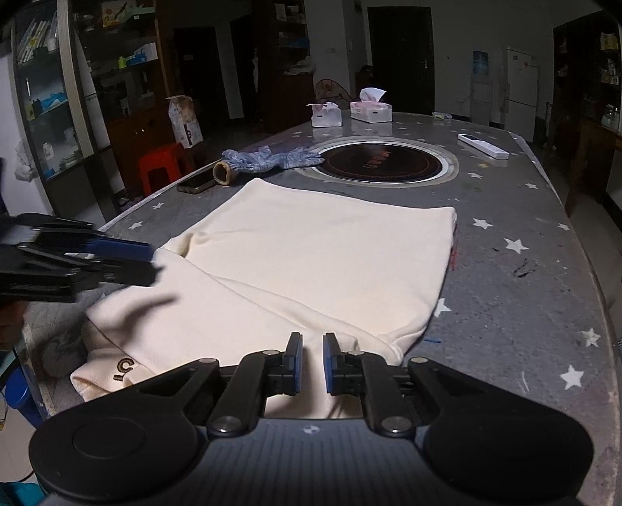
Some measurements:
- Distance of the surface at (465, 395) from the lens?
- Approx. 64 mm.
- Distance of the surface at (146, 95) from the lens?
- Approx. 1821 mm.
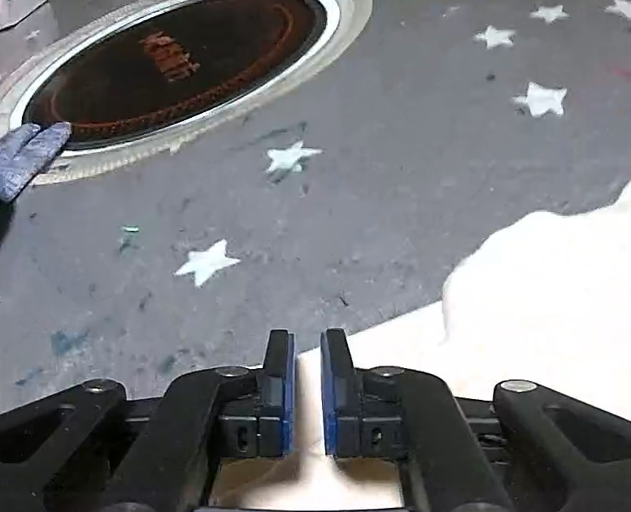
- Distance of the surface at (350, 311) from the lens?
- Approx. 197 mm.
- Distance of the surface at (592, 86) from the lens?
- Approx. 259 mm.
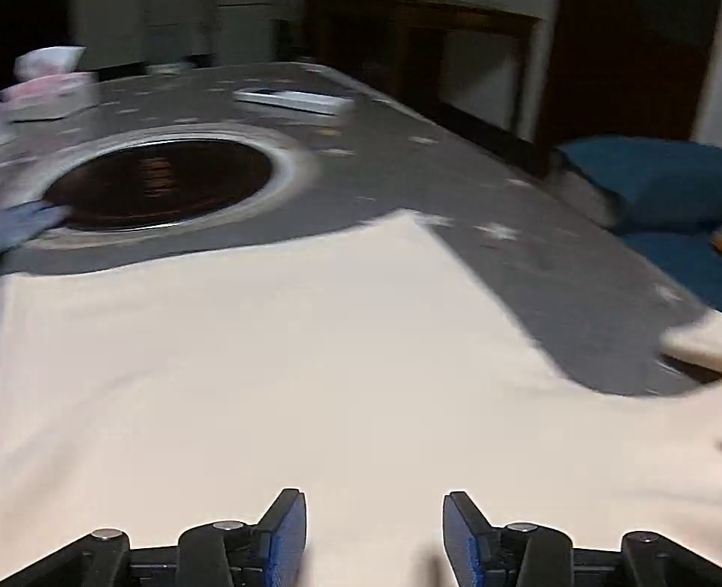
- Distance of the surface at (454, 57) from the lens?
- Approx. 2913 mm.
- Distance of the surface at (510, 155) from the lens?
- Approx. 2675 mm.
